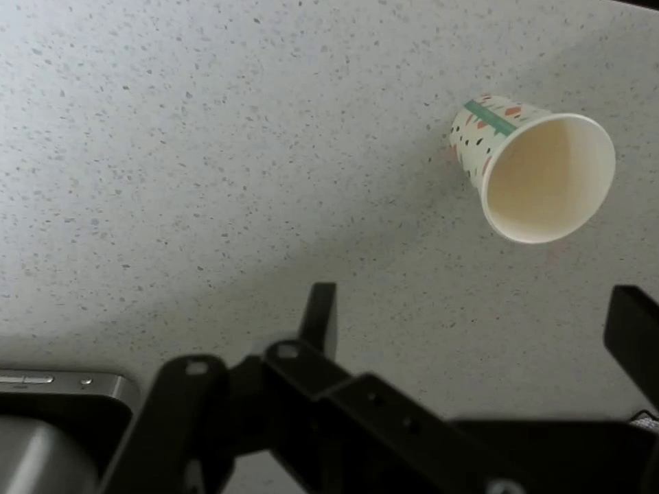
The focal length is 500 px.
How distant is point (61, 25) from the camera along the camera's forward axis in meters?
0.34

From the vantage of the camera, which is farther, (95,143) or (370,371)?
(370,371)

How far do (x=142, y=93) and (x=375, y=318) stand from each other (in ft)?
0.90

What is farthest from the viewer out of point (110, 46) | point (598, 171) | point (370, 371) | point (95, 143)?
point (370, 371)

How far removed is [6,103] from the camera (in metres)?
0.36

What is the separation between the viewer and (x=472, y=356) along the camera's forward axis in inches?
20.65

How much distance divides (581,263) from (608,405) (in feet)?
0.77

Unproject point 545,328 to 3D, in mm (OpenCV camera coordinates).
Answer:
(230, 87, 517)

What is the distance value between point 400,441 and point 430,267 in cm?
39.1

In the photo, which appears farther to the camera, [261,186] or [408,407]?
[261,186]

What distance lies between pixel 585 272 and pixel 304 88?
33.0 cm

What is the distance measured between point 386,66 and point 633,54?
0.660ft

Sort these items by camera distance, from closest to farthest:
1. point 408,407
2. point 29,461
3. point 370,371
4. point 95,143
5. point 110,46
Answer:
point 408,407 → point 110,46 → point 95,143 → point 29,461 → point 370,371

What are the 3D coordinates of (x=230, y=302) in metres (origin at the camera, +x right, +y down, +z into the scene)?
(-0.087, 0.049, 0.455)

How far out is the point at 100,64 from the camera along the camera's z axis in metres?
0.35

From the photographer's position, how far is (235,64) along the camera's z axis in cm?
35.9

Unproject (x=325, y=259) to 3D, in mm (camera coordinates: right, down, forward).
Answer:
(-3, 11, 445)

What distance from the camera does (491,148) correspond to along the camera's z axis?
30.7 centimetres

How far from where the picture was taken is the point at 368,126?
1.281 feet

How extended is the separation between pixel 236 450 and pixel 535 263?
420 mm

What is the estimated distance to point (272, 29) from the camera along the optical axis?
0.35 m

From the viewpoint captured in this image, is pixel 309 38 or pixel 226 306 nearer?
pixel 309 38

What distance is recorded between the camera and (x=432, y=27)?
35.9 centimetres
